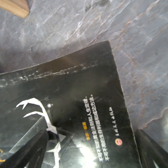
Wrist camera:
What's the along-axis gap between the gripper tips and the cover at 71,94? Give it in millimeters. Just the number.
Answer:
11
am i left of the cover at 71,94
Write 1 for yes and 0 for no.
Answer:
0
